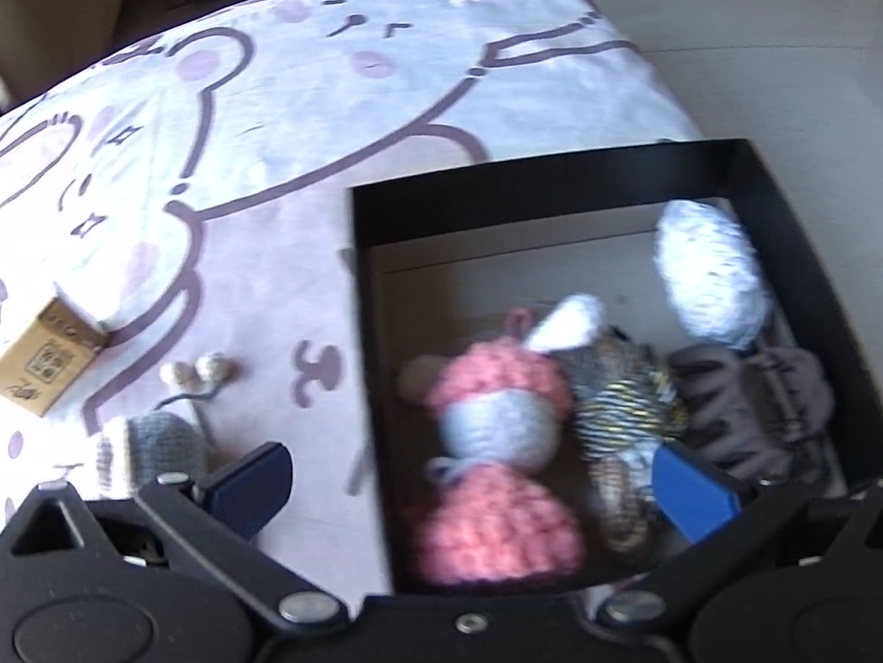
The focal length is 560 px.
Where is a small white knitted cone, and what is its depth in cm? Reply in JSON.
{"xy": [579, 319], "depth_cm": 20.6}
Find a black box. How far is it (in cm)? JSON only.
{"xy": [454, 248], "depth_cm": 28.2}
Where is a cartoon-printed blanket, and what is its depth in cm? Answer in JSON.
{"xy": [176, 183], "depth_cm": 34.2}
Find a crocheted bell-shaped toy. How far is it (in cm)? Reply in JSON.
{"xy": [500, 403], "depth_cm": 19.7}
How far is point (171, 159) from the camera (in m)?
0.36
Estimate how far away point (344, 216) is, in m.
0.31
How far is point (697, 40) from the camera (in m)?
0.68
